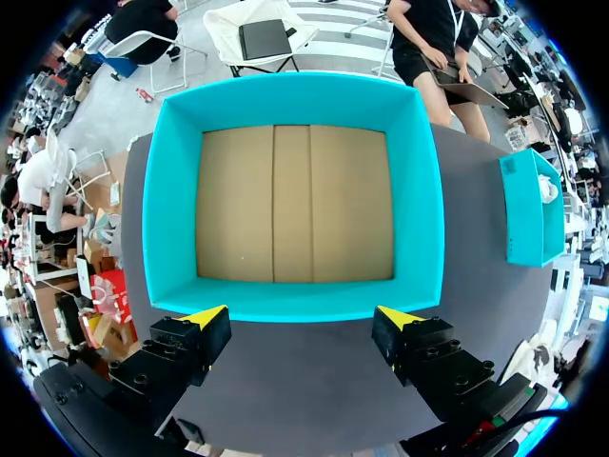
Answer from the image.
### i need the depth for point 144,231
The camera is 19.7 centimetres from point 144,231.

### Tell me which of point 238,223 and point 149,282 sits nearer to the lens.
Point 149,282 is closest.

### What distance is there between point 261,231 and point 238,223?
Roughly 4.3 centimetres in a straight line.

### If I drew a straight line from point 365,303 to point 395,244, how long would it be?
They're about 14.8 centimetres apart.

